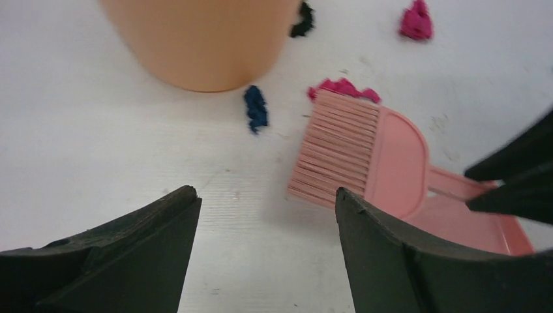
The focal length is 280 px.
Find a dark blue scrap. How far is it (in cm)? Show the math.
Location: (254, 99)
Opposite edges: (251, 85), (259, 126)
Span in the image = sqrt((259 - 251)**2 + (126 - 85)**2) = 42 px
True span ~ 5.3 cm
Distance = focal length * true span / span in the image = 280 * 5.3 / 42 = 35.3 cm
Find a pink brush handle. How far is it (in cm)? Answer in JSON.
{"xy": [450, 185], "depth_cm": 24.5}
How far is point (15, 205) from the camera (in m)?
0.289
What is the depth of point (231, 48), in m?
0.269
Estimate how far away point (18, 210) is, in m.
0.288
